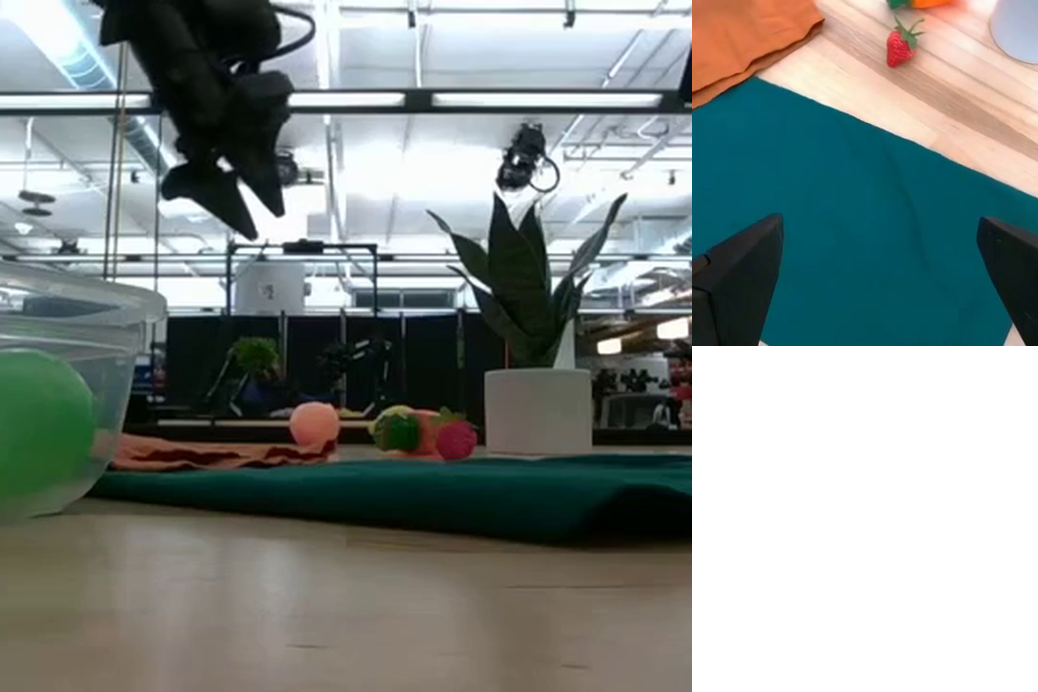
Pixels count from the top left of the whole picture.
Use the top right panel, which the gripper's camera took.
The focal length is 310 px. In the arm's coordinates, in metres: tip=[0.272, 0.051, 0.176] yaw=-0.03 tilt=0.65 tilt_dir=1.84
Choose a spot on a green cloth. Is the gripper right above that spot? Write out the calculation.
Green cloth: at (860, 221)
Where the gripper would land: (904, 246)
Error right in the image ≈ -0.039 m
Error up in the image ≈ 0.023 m
Image right, in the arm's axes = (cos(yaw), sin(yaw)) = (cos(-0.03), sin(-0.03)) = (1.000, -0.030)
Image up, in the arm's axes = (-sin(yaw), cos(yaw)) = (0.030, 1.000)
Move = error right × image right + error up × image up = -0.039 × (1.000, -0.030) + 0.023 × (0.030, 1.000) = (-0.038, 0.024) m
Goal = tip + move = (0.272, 0.051) + (-0.038, 0.024) = (0.234, 0.075) m
Distance to move = √((-0.038)² + 0.024²) = 0.045 m
Lined up (within 0.02 m)? 0.045 ≥ 0.02, so no
